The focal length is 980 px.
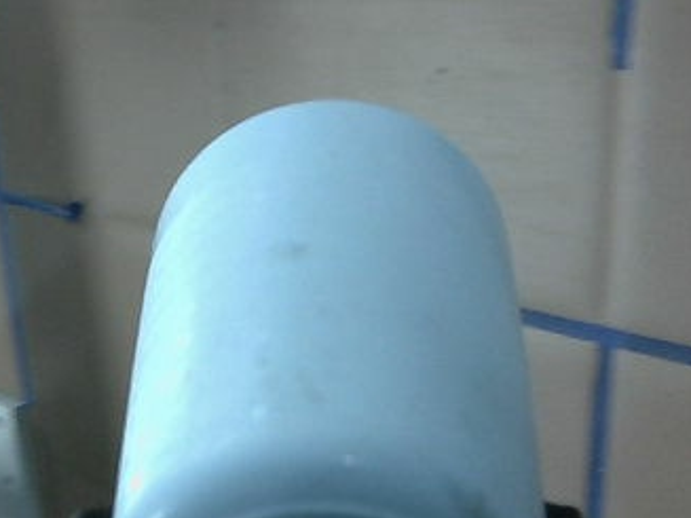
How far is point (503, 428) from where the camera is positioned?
0.416 feet

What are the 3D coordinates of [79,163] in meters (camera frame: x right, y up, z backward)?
(-0.204, 0.073, -0.732)

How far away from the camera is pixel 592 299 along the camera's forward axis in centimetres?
52.4

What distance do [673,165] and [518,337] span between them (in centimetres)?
36.3

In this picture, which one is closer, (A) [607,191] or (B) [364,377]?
(B) [364,377]

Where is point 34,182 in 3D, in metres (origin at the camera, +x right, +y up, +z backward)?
(-0.249, 0.061, -0.765)

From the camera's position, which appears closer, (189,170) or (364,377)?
(364,377)

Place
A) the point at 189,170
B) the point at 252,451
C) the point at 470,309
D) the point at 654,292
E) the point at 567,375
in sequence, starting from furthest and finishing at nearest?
the point at 567,375 > the point at 654,292 > the point at 189,170 > the point at 470,309 > the point at 252,451

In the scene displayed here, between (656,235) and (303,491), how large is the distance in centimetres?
42.4

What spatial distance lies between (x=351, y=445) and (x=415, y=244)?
0.124ft

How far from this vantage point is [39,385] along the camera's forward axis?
847 mm

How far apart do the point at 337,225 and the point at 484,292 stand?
0.077ft

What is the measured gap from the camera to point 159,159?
0.686 m

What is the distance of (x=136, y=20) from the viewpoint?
2.138ft

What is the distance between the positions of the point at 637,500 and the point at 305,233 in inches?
18.75

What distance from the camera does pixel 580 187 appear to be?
51.4 cm

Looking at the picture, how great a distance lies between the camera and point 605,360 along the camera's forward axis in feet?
1.749

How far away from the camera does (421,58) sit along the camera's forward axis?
0.541m

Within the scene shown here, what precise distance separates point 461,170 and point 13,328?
0.723 m

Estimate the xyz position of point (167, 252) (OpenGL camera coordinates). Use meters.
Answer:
(-0.028, 0.001, -0.152)

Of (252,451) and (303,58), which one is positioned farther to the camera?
(303,58)

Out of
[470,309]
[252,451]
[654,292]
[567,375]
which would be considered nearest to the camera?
[252,451]

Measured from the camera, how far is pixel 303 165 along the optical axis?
152 mm
